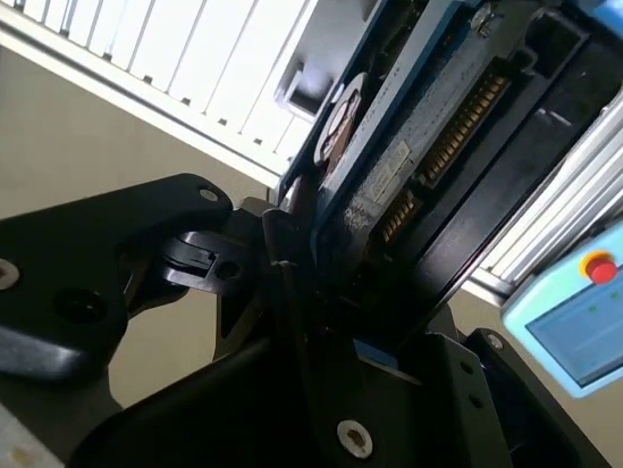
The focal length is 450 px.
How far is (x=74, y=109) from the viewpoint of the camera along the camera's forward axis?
125.2 cm

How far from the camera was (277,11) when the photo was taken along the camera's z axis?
0.414 meters

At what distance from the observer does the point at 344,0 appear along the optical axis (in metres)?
0.399

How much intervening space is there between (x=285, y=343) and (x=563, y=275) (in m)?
0.515

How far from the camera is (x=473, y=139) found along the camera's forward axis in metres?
0.089

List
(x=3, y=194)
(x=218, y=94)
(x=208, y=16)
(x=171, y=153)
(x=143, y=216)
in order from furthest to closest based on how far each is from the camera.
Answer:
(x=3, y=194) > (x=171, y=153) > (x=218, y=94) > (x=208, y=16) > (x=143, y=216)

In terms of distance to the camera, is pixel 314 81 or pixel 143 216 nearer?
pixel 143 216

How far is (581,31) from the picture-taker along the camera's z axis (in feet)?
0.252

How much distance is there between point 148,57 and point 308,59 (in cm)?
15.3

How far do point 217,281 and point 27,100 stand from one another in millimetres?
1414

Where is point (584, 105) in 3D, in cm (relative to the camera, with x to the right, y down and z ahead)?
(5.0, -2.3, 8.0)

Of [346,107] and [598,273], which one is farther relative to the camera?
[598,273]

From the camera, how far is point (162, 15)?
1.368 feet

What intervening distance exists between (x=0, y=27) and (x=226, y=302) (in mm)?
468

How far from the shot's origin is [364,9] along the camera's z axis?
1.321 feet

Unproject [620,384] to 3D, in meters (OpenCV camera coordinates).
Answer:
(1.242, 0.605, 1.725)

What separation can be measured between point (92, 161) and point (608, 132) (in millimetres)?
1288

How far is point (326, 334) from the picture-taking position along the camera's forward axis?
0.082 metres

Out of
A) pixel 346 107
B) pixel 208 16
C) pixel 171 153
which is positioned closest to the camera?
pixel 346 107

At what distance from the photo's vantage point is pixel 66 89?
122.4 centimetres

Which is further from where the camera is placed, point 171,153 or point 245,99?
point 171,153

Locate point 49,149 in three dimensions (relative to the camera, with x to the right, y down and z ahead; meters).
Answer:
(-0.752, -0.242, 1.310)

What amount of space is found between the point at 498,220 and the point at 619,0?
0.135ft
